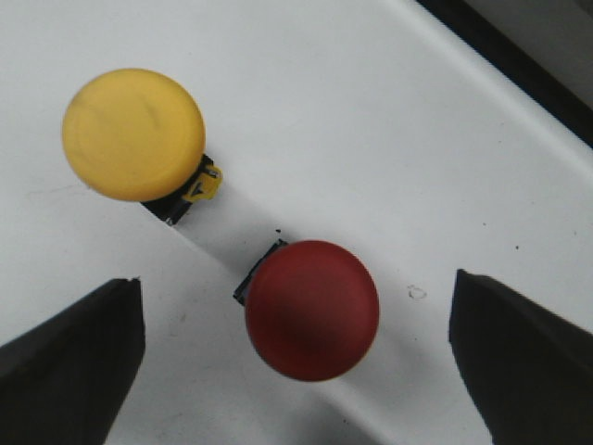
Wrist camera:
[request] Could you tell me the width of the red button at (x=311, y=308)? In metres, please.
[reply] 0.04
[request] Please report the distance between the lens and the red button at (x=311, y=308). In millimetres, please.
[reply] 129
